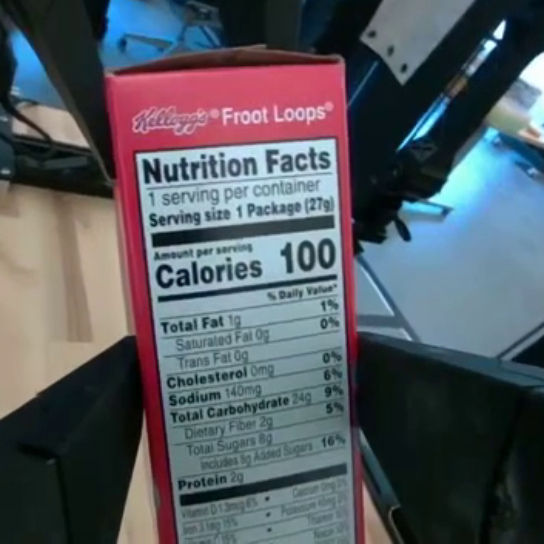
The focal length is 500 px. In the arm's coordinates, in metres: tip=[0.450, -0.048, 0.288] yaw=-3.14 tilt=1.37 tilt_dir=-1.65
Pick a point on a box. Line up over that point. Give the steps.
Box: at (230, 136)
Spot straight below the gripper: (244, 358)
Gap right in the image ~ -0.022 m
Gap up in the image ~ 0.007 m
Image right, in the arm's axes = (cos(yaw), sin(yaw)) = (cos(-3.14), sin(-3.14)) = (-1.000, -0.002)
Image up, in the arm's axes = (-sin(yaw), cos(yaw)) = (0.002, -1.000)
Move = gap right * image right + gap up * image up = -0.022 * (-1.000, -0.002) + 0.007 * (0.002, -1.000) = (0.022, -0.007) m
New position = tip + move = (0.450, -0.048) + (0.022, -0.007) = (0.472, -0.055) m
Distance to move = sqrt(0.022**2 + (-0.007)**2) = 0.023 m
Lined up to begin with (within 0.02 m)? 0.023 >= 0.02, so no
